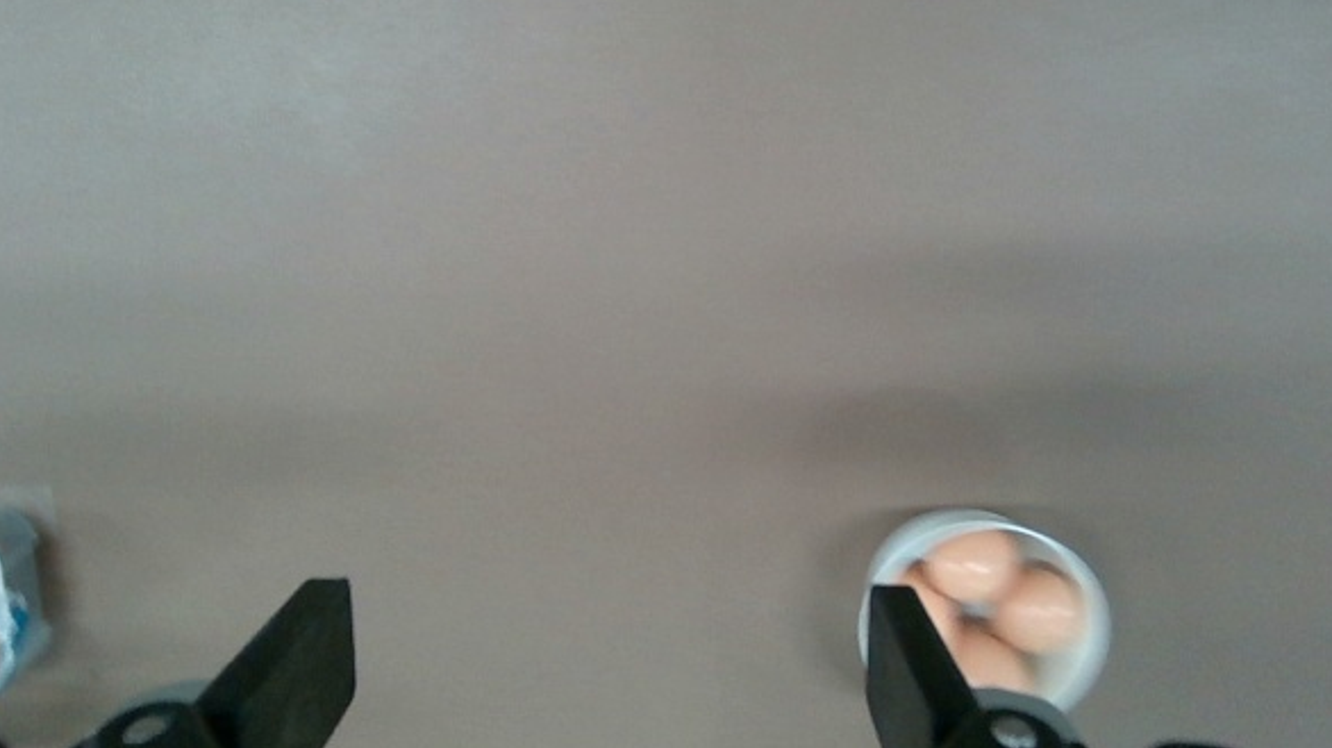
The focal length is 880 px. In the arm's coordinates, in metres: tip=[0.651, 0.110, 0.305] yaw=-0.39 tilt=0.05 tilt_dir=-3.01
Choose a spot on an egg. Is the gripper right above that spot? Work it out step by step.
Egg: at (971, 564)
Spot straight below the gripper: (674, 315)
Gap right in the image ~ 0.149 m
Gap up in the image ~ -0.119 m
Image right, in the arm's axes = (cos(yaw), sin(yaw)) = (cos(-0.39), sin(-0.39)) = (0.925, -0.380)
Image up, in the arm's axes = (-sin(yaw), cos(yaw)) = (0.380, 0.925)
Move = gap right * image right + gap up * image up = 0.149 * (0.925, -0.380) + (-0.119) * (0.380, 0.925) = (0.093, -0.167) m
New position = tip + move = (0.651, 0.110) + (0.093, -0.167) = (0.744, -0.057) m
Distance to move = sqrt(0.093**2 + (-0.167)**2) = 0.191 m
Lined up (within 0.02 m)? 0.191 >= 0.02, so no
